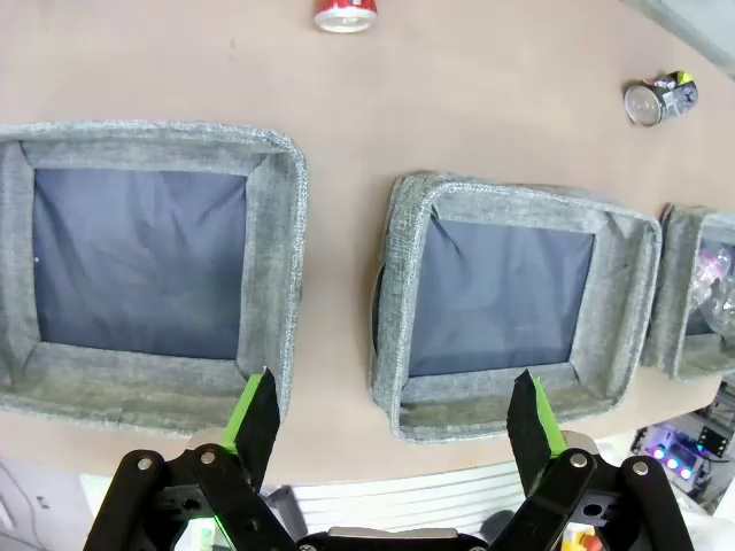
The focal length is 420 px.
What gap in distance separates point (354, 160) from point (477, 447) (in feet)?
1.202

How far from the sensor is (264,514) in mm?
79

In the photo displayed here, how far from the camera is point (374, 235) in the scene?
376 millimetres

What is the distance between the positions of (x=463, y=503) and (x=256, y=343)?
57.3 cm

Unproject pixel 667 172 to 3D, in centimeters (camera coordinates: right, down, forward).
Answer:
(42.6, -15.7, 48.2)

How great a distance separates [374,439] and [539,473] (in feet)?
1.162

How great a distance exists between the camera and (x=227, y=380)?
0.349m

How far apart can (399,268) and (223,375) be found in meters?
0.182

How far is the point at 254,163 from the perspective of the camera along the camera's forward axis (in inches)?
12.33

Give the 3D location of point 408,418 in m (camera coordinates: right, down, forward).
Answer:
(0.033, 0.125, 0.367)

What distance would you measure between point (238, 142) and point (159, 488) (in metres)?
0.237

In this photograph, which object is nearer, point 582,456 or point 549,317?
point 582,456

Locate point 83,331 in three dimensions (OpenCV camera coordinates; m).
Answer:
(-0.259, 0.044, 0.309)

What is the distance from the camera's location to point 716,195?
1.769 feet

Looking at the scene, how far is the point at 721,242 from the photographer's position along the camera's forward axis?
0.492 metres

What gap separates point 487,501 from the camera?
28.46 inches

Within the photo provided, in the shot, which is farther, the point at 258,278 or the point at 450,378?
the point at 450,378

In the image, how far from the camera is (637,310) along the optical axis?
1.305ft

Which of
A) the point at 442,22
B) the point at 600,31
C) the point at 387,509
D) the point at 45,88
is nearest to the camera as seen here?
the point at 45,88

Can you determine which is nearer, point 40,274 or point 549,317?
point 40,274

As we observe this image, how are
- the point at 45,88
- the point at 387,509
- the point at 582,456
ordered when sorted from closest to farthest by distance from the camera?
1. the point at 582,456
2. the point at 45,88
3. the point at 387,509

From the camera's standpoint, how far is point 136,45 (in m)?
0.272

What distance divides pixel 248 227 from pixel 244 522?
11.19 inches
